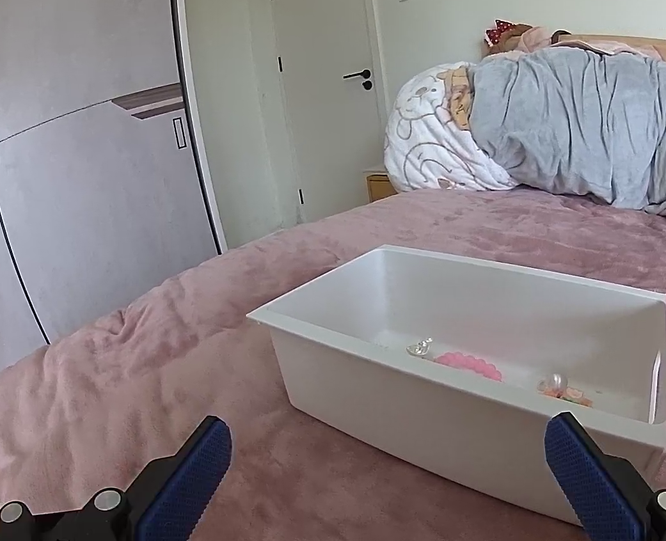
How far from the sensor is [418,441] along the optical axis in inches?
9.06

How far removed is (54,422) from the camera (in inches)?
13.10

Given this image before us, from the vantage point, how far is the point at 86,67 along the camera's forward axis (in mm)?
1189

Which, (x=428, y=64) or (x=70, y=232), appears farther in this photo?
(x=428, y=64)

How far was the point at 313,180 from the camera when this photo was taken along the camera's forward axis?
258.7cm

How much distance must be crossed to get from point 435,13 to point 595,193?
4.122ft

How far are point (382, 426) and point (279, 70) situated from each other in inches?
105.38

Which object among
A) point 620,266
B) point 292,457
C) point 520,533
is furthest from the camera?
point 620,266

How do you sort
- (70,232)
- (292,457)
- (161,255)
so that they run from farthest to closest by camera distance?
(161,255) > (70,232) > (292,457)

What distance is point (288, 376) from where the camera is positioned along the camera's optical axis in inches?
12.30

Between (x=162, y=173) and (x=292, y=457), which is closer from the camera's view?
(x=292, y=457)

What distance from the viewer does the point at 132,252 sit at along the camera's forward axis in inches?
59.63

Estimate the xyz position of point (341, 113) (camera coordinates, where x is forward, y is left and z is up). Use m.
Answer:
(2.174, -0.033, 0.919)

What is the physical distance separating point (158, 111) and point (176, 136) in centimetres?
14.4

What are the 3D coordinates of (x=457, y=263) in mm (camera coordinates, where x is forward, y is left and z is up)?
(352, -115, 7)

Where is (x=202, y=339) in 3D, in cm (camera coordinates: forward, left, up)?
(44.7, 15.7, -7.9)

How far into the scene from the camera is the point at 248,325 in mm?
464

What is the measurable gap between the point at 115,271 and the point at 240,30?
1.751 meters

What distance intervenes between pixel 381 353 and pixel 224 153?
2373 mm

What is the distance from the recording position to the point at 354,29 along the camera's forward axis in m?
1.865

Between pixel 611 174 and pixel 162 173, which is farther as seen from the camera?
pixel 162 173

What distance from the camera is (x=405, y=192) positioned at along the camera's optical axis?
3.191 ft

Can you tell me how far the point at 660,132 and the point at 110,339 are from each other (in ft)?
3.663
